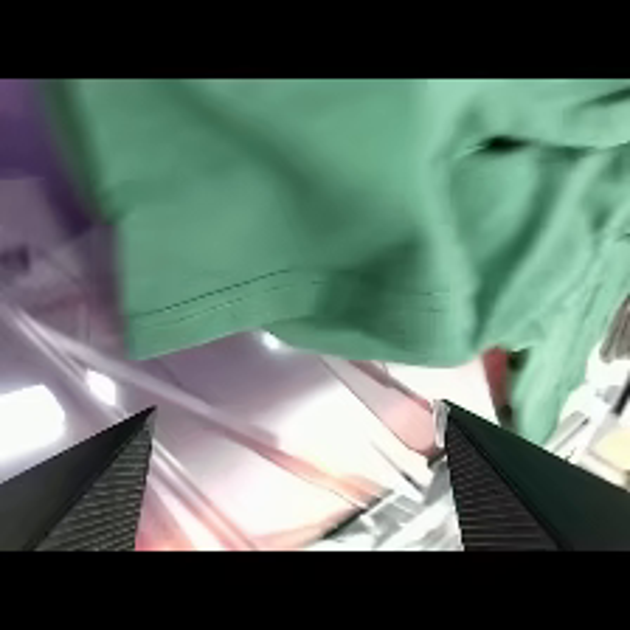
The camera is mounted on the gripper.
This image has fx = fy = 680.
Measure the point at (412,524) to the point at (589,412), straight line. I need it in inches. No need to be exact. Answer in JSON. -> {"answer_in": 20}
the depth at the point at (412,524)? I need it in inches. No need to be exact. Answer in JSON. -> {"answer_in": 22}
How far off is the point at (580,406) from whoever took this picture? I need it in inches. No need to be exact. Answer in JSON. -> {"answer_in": 35}
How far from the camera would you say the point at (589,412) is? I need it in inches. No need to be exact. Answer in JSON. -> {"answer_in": 38}
